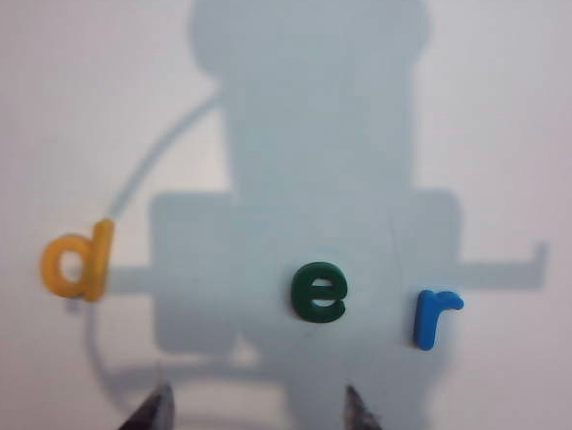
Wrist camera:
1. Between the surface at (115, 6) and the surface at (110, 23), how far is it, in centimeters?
I get 0.6 centimeters.
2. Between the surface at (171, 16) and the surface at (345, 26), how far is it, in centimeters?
I get 6.2 centimeters.
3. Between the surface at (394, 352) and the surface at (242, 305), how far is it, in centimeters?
I get 6.6 centimeters.
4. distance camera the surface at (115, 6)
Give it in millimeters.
Roughly 160 millimeters from the viewpoint.
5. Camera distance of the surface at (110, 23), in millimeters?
Its depth is about 161 millimeters.
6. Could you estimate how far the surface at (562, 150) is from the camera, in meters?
I'd say 0.169 meters.
